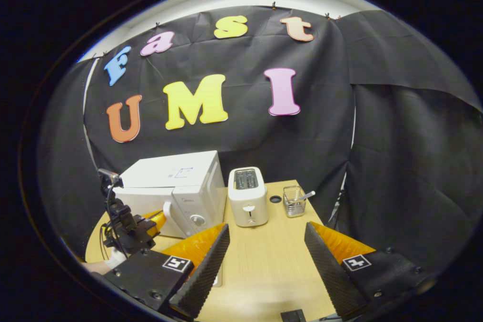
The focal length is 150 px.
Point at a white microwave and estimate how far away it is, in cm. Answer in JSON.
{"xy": [173, 183], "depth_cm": 39.0}
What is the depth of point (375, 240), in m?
0.625
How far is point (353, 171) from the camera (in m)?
0.847
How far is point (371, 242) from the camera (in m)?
0.659
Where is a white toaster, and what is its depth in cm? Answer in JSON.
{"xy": [247, 190], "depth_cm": 51.4}
